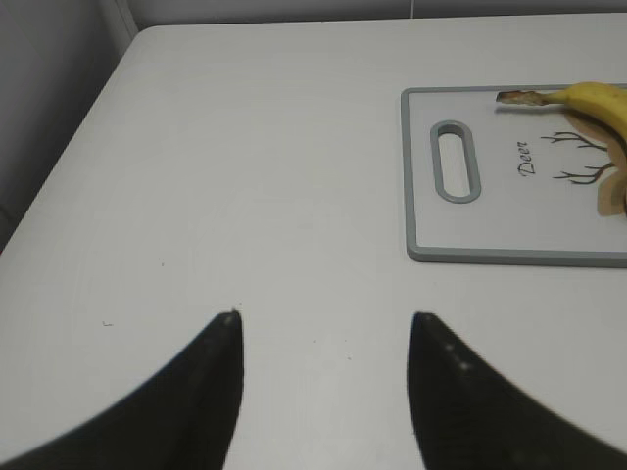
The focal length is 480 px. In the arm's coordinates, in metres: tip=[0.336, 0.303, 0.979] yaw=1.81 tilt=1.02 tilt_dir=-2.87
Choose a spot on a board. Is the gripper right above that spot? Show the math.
Board: pixel (491, 254)
Where the gripper would land: below the picture
Offset right in the picture ≈ 0.126 m
Offset up in the picture ≈ 0.171 m
Picture right, in the arm's axes = (cos(yaw), sin(yaw)) = (cos(1.81), sin(1.81)) = (-0.237, 0.972)
Picture up, in the arm's axes = (-sin(yaw), cos(yaw)) = (-0.972, -0.237)
Move = offset right · picture right + offset up · picture up = 0.126 · (-0.237, 0.972) + 0.171 · (-0.972, -0.237) = (-0.196, 0.082) m
Target = tip + move = (0.336, 0.303) + (-0.196, 0.082) = (0.140, 0.385) m
Length of the move = √((-0.196)² + 0.082²) = 0.212 m
Lined up (within 0.02 m)? 0.212 ≥ 0.02, so no
